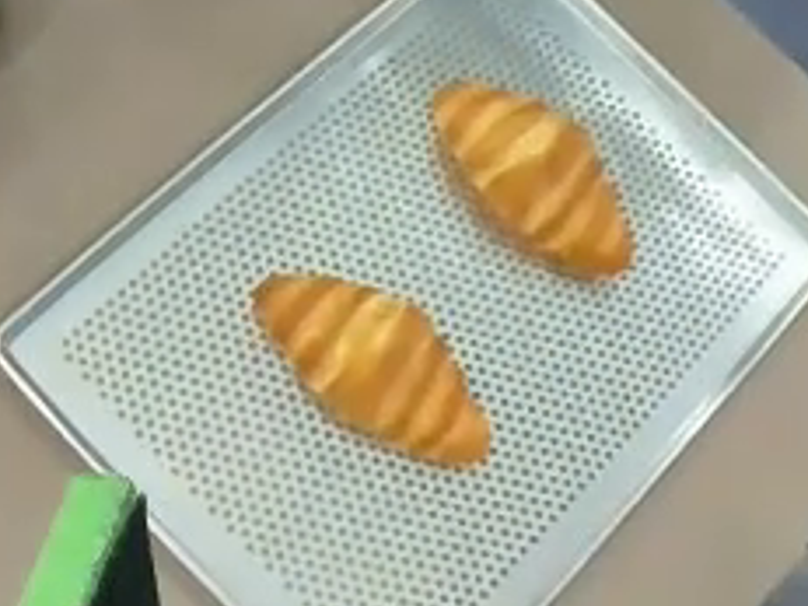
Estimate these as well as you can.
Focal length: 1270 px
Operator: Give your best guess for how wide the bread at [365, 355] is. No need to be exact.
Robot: Roughly 7 cm
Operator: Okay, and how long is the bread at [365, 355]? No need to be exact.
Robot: Roughly 12 cm
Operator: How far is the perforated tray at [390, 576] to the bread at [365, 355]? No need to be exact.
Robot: Roughly 12 cm
